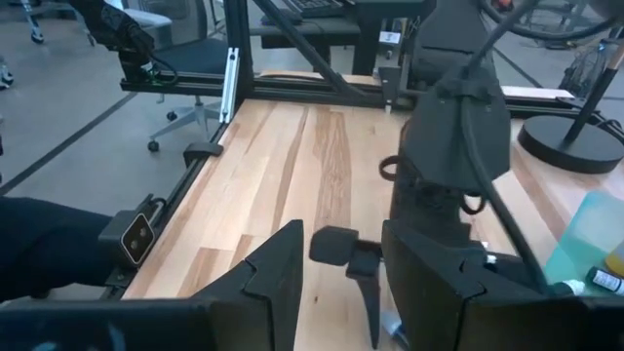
### How far away from the viewer does the bottle @ [599, 277] sit?
13.3 inches

### Which direction, left or right, aligns the end effector with the bottle @ [599, 277]?
right

### Say whether I should move up or down, in my camera's view, to point at the bottle @ [599, 277].
down

